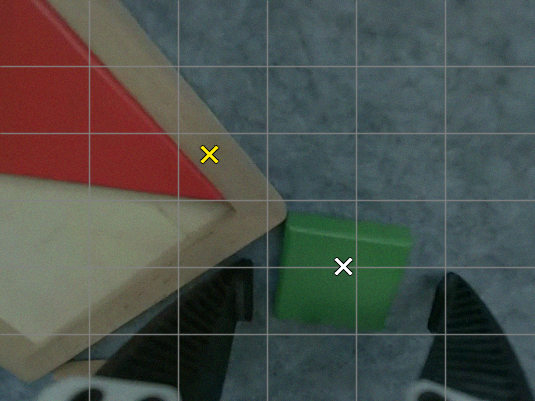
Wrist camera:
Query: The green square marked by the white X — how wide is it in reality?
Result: The green square marked by the white X: about 3.6 centimetres.
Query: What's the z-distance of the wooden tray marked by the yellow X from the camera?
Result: Depth: 9.6 centimetres.
